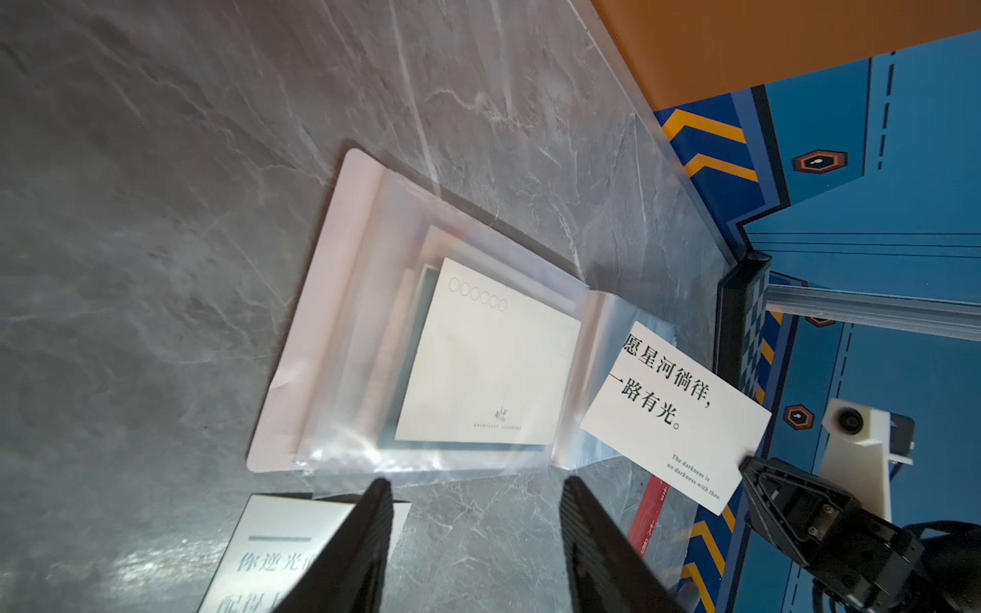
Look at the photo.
**Find the depth of the white card seen at 674,409. Report lengths in inches.**
11.1

**Give a pixel on the album, and its distance along the optical axis in inches.**
319,298, 6.3 in

